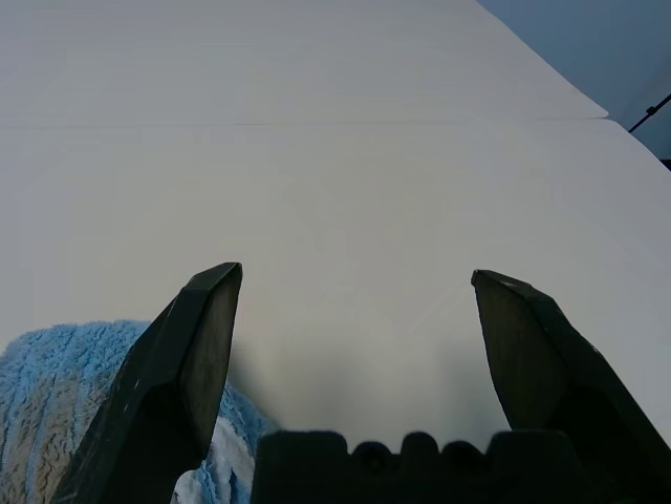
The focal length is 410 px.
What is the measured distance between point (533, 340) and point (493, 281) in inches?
0.94

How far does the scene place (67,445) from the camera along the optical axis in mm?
133

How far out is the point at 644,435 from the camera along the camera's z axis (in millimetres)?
67

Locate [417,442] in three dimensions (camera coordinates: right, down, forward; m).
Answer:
(0.014, 0.029, 0.063)

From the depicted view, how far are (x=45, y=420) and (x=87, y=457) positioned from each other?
0.097m

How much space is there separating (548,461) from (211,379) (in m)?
0.067

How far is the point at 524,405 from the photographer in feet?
0.303

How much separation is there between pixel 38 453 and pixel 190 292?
0.091 meters

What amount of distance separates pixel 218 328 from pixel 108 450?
1.58 inches

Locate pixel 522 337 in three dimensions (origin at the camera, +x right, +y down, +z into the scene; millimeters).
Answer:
(45, 20, 96)

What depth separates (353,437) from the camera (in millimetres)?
156

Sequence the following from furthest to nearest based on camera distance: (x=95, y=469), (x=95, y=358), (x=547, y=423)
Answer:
(x=95, y=358) > (x=547, y=423) > (x=95, y=469)

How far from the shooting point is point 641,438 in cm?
6.6

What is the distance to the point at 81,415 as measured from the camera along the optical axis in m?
0.138

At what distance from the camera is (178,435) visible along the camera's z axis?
3.15 inches

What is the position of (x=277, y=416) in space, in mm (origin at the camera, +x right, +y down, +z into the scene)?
(-21, 65, 164)

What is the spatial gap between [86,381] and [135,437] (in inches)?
3.81

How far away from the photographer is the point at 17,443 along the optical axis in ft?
0.436

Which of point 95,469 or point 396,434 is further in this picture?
point 396,434

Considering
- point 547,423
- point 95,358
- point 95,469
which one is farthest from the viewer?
point 95,358

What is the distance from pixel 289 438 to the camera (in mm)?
62

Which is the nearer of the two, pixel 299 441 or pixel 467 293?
pixel 299 441
